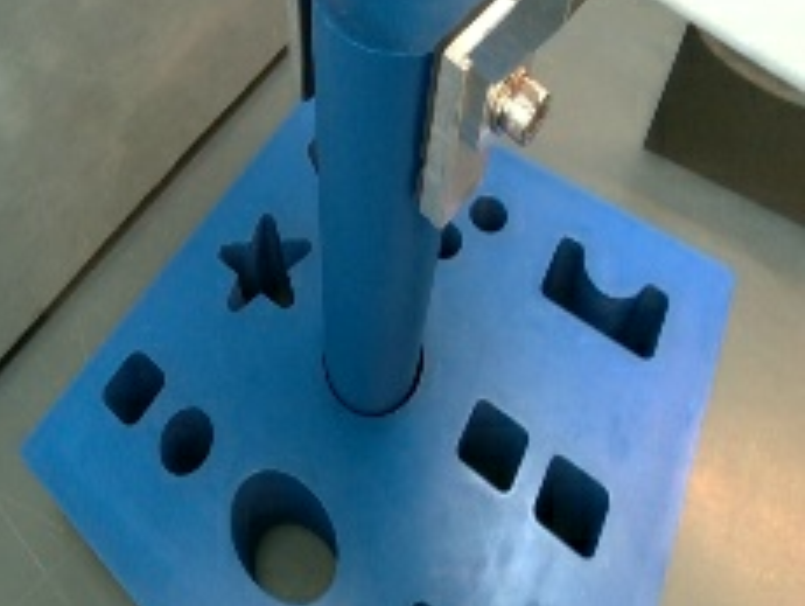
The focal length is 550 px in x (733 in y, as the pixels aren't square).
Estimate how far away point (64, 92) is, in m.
0.339
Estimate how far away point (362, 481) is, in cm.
21.2
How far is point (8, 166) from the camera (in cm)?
31.8
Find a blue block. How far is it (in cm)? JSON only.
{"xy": [516, 520], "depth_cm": 20.1}
